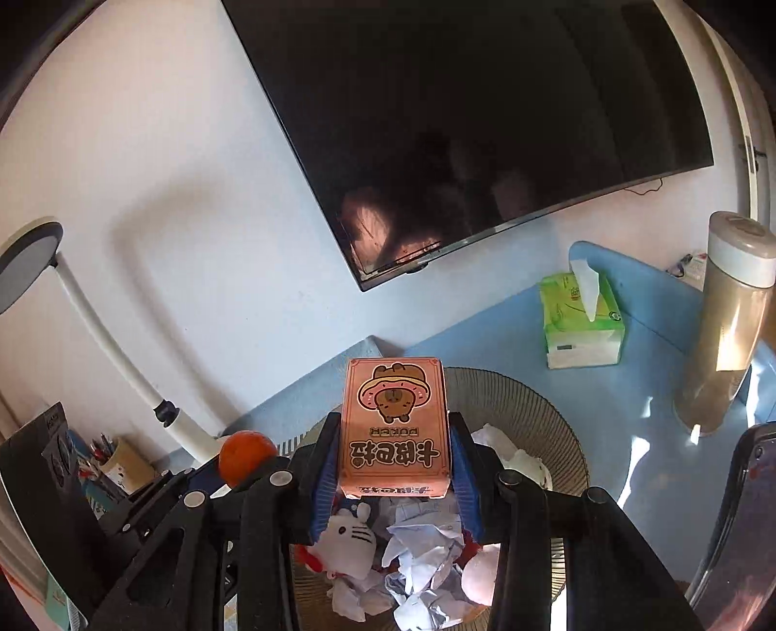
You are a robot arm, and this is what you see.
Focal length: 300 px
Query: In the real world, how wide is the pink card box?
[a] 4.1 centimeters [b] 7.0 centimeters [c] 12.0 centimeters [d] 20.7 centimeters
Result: a
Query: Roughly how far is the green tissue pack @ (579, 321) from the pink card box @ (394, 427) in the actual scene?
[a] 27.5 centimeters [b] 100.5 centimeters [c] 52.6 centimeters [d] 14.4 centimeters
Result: a
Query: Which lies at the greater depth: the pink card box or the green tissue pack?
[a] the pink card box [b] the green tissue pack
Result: b
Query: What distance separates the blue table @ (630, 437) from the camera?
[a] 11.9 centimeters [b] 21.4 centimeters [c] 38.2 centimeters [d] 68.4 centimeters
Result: b
